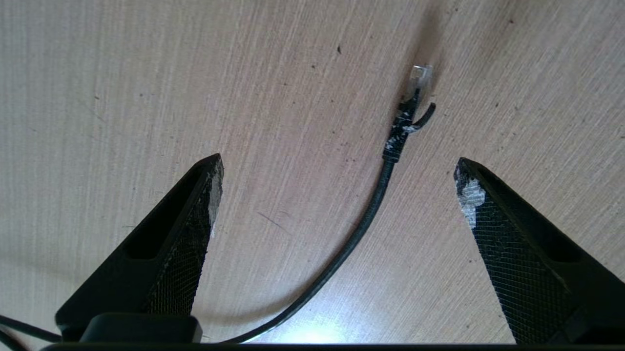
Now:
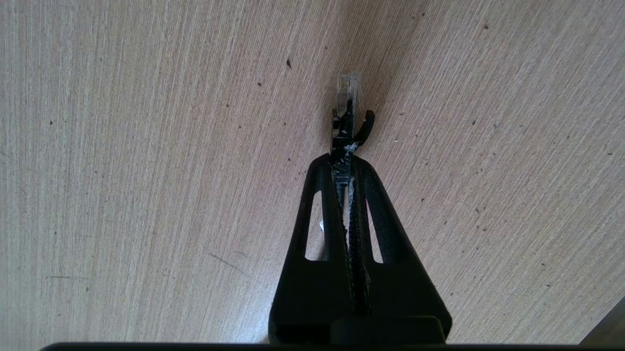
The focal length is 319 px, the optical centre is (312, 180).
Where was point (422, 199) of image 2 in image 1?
[447, 172]
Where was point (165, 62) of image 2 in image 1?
[237, 46]
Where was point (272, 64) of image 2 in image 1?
[325, 49]
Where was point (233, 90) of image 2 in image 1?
[291, 71]
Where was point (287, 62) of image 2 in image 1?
[337, 49]
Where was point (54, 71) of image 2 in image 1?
[148, 53]
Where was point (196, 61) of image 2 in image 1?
[262, 46]
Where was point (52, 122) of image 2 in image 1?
[141, 94]
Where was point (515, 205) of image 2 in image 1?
[532, 182]
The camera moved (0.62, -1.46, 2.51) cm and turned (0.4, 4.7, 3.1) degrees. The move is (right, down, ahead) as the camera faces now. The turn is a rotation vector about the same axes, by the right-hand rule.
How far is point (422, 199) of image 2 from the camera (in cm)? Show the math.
Same point in image 1: (447, 172)
Lens distortion: small
With the camera's turn undone = (447, 172) rotated by (-0.4, -4.7, -3.1) degrees = (417, 168)
Parallax in y = 168 - 199 = -31 px
Pixels from centre = 168 - 180 = -12 px
Depth = (focal length * move down - pixels from centre * move ahead) / parallax = (319 * (-1.46) - (-12) * 2.51) / (-31) = (-465.74 - (-30.12)) / (-31) = -435.62 / (-31) = 14.1 cm
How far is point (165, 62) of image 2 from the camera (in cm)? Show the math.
Same point in image 1: (237, 46)
Lens distortion: small
With the camera's turn undone = (237, 46) rotated by (-0.4, -4.7, -3.1) degrees = (202, 50)
Parallax in x = 202 - 165 = 37 px
Pixels from centre = 202 - 312 = -110 px
Depth = (focal length * move right - pixels from centre * move ahead) / parallax = (319 * 0.62 - (-110) * 2.51) / 37 = (197.78 - (-276.1)) / 37 = 473.88 / 37 = 12.8 cm
